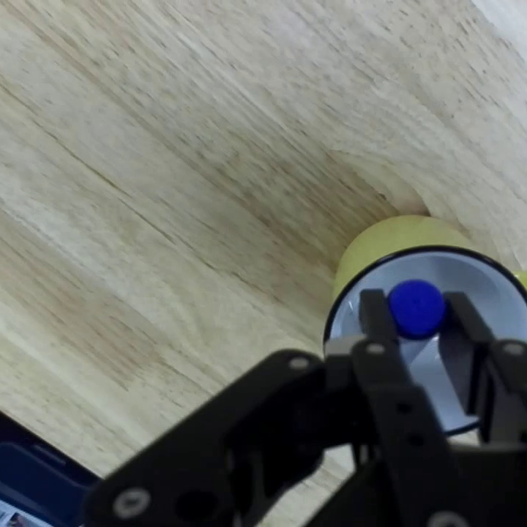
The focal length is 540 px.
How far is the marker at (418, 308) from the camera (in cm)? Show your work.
True span ≈ 1.8 cm
Edge pixels: (407, 280), (429, 336)
Apparent span = √((429 − 407)² + (336 − 280)²) = 60 px
Depth = focal length × true span / apparent span = 540 × 1.8 / 60 = 16.2 cm
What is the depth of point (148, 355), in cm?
34.2
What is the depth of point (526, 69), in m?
0.281
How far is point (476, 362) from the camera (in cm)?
13.6
